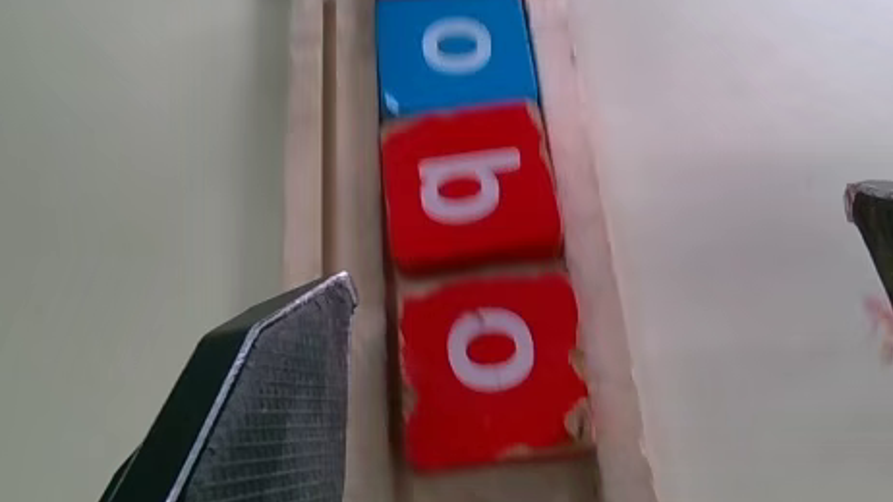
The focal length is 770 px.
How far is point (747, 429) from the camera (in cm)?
13.3
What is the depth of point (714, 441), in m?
0.13
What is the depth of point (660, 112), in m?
0.16
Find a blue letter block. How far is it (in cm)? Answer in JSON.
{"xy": [453, 51], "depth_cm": 15.7}
